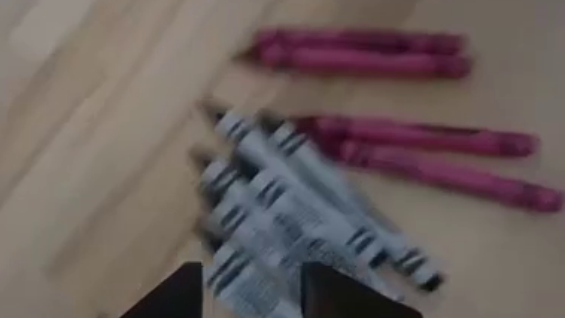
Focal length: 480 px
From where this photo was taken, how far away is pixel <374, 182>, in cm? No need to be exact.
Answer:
19 cm
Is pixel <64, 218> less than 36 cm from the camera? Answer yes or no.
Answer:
Yes
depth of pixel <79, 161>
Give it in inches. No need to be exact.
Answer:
7 in
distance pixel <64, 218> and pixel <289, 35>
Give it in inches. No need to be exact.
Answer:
5 in
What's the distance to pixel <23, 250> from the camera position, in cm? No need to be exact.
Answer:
18 cm
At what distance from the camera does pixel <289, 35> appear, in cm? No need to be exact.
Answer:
21 cm
